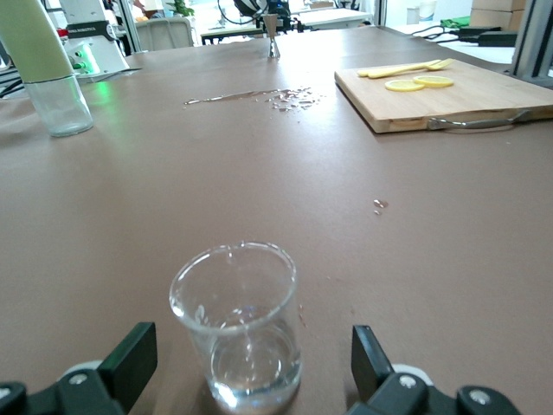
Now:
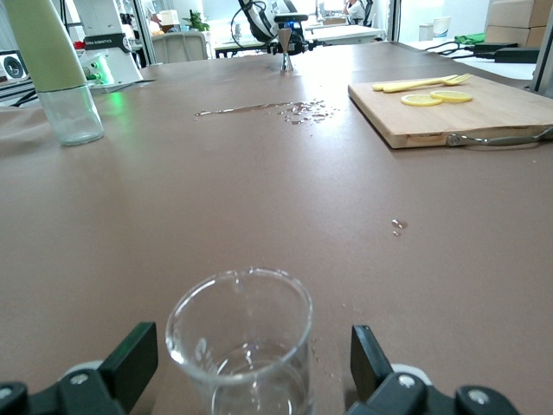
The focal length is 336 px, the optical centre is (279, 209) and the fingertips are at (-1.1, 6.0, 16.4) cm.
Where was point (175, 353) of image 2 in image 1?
[176, 309]
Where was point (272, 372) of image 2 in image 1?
[262, 329]
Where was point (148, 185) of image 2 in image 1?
[140, 174]
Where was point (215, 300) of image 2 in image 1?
[211, 272]
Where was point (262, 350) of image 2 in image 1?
[254, 316]
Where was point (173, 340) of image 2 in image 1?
[176, 300]
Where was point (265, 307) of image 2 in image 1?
[257, 279]
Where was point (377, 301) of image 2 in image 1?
[358, 273]
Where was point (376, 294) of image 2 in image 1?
[357, 266]
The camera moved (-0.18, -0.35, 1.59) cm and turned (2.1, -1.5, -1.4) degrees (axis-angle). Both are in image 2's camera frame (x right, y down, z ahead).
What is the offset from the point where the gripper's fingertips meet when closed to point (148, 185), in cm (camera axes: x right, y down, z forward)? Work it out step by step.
Match in image 1: (140, 174)
Lens distortion: small
Corrected for the turn = (140, 174) rotated by (-2.1, 1.5, 1.4) degrees = (151, 183)
Disparity in x = 151 - 148 = 3 px, too small to triangulate
Estimated depth ≈ 36.0 cm
Right of the camera = (x - centre x) · depth / focal length = (148 - 279) · 36.0 / 336 = -14.0 cm
Down from the camera = (y - centre y) · depth / focal length = (185 - 209) · 36.0 / 336 = -2.6 cm
Offset = (right, down, depth) - fingertips = (-14.0, -2.6, 36.0) - (-1.1, 6.0, 16.4) = (-12.9, -8.6, 19.6) cm
Between the fingers? no
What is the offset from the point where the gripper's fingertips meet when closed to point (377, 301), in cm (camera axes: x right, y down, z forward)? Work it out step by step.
Match in image 1: (358, 273)
Lens distortion: small
Corrected for the turn = (358, 273) rotated by (-2.1, 1.5, 1.4) degrees = (366, 288)
Disparity in y = 288 - 301 = -13 px
Pixels from centre = 288 - 209 = 79 px
Depth = (focal length · move down - pixels from centre · move ahead) / disparity = (336 · (-0.35) - 79 · 1.59) / (-13) = (-117.6 - 125.61) / (-13) = -243.21 / (-13) = 18.7 cm
Right of the camera = (x - centre x) · depth / focal length = (377 - 279) · 18.7 / 336 = 5.5 cm
Down from the camera = (y - centre y) · depth / focal length = (301 - 209) · 18.7 / 336 = 5.1 cm
Offset = (right, down, depth) - fingertips = (5.5, 5.1, 18.7) - (-1.1, 6.0, 16.4) = (6.6, -0.9, 2.3) cm
Between the fingers? no
